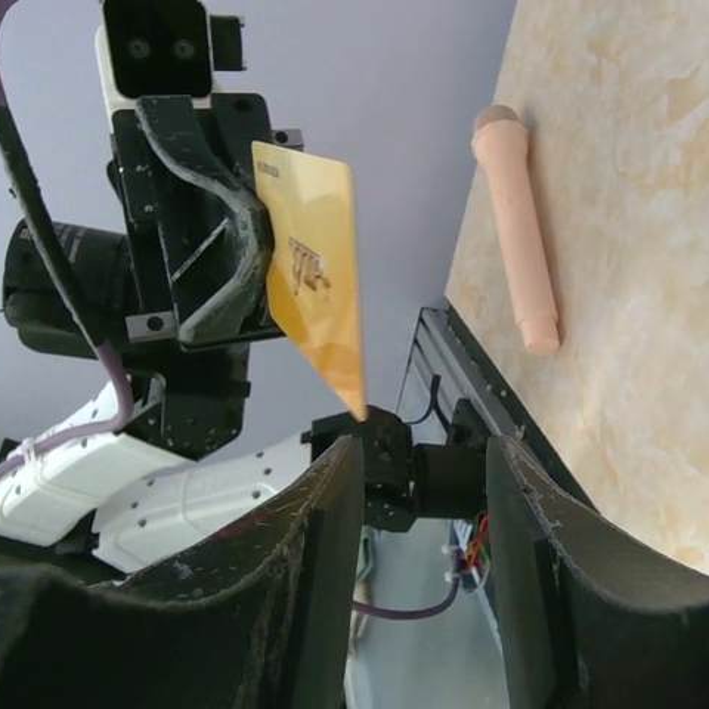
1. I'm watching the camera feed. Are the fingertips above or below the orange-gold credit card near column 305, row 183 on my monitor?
below
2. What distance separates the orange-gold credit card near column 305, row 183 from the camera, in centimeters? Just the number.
15.0
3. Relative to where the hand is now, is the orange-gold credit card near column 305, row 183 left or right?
left
